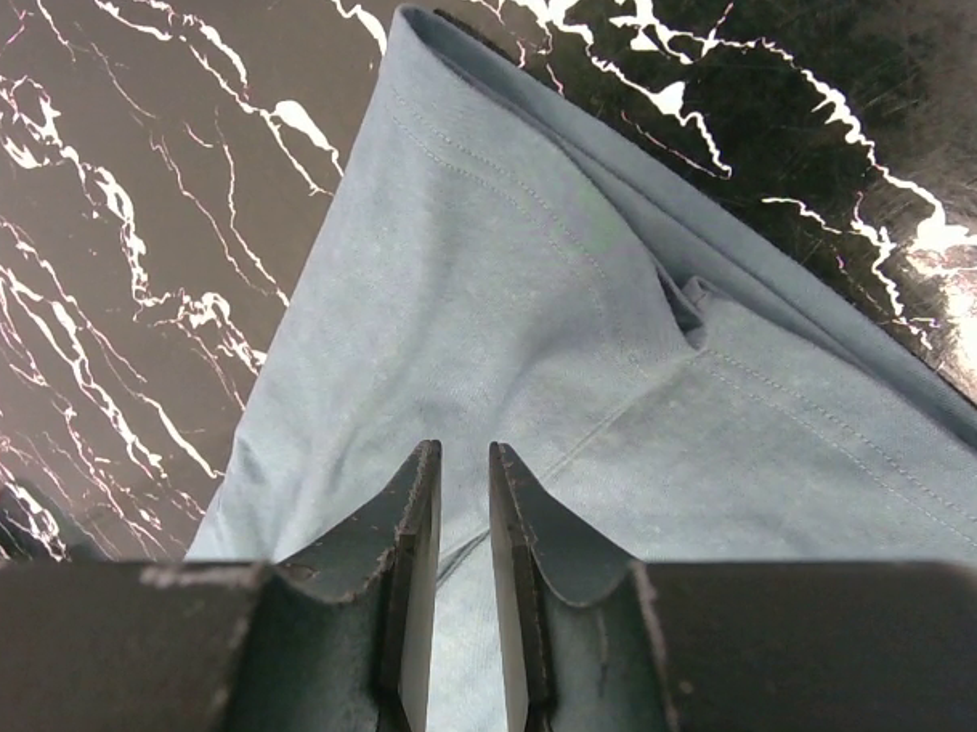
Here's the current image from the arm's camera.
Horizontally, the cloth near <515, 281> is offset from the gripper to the right.
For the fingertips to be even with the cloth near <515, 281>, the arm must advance 6.6 cm.
